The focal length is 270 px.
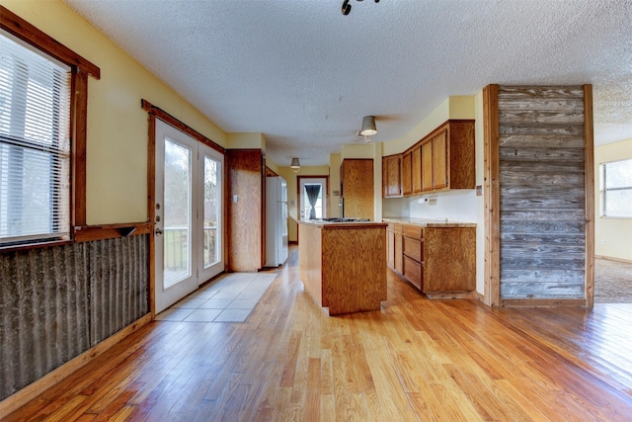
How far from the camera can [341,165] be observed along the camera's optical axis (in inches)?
232

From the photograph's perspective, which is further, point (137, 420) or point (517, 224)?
point (517, 224)

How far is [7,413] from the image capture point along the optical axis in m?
1.38

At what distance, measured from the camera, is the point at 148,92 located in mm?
2562

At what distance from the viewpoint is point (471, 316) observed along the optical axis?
264cm

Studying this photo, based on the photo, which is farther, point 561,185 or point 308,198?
point 308,198

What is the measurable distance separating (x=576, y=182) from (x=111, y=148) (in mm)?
4493

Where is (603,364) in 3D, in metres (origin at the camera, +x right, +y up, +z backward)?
(1.96, -1.04, -1.82)

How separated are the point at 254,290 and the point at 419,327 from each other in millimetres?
2042

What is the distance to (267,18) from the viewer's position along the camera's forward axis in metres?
1.85

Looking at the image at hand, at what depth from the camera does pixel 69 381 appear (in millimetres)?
1647

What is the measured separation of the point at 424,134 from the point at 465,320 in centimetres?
263

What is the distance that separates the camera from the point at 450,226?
10.4 feet

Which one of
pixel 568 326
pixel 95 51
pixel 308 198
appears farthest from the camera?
pixel 308 198

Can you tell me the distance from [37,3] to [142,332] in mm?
2380

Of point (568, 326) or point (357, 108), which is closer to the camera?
point (568, 326)

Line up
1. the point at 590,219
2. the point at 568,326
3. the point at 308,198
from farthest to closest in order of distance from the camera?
the point at 308,198
the point at 590,219
the point at 568,326

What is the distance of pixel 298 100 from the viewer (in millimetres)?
3225

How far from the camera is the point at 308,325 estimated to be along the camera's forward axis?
8.00 ft

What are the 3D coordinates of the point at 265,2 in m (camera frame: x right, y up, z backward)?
(-0.33, 1.33, -1.71)

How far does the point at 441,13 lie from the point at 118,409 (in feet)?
10.1

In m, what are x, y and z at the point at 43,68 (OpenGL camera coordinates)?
(-1.63, 0.85, -1.61)

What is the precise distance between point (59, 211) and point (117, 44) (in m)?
1.41
